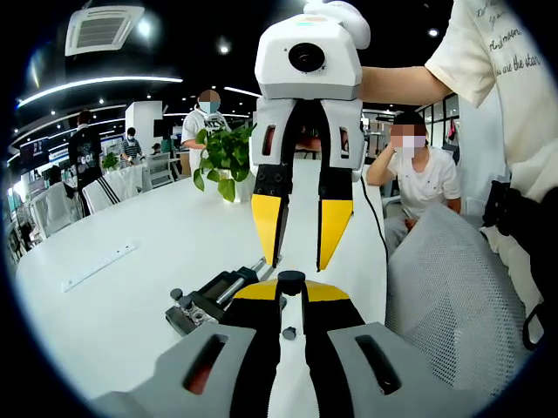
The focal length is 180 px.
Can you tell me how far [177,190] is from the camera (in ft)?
2.941

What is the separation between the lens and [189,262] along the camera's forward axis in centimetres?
34.4

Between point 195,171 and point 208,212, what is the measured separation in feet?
0.521

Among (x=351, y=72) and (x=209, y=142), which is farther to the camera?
(x=209, y=142)

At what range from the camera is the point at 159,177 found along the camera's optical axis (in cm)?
232.6

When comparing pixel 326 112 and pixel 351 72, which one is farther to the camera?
pixel 326 112

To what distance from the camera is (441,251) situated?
20.1 centimetres

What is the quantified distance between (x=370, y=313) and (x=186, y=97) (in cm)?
594.3

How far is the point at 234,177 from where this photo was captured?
61.5 centimetres

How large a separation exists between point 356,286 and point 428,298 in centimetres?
13.3

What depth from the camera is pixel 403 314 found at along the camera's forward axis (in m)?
0.205

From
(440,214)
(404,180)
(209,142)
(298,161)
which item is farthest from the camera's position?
(298,161)

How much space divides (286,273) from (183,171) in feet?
13.007

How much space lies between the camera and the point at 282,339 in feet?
0.641

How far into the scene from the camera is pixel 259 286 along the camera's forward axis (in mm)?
99

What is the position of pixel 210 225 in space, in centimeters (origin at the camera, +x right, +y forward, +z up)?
(-22.4, 51.0, -7.0)

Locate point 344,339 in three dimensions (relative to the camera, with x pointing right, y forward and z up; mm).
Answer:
(20, 49, -48)

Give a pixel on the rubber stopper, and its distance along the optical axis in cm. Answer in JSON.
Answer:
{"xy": [291, 279], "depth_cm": 11.5}
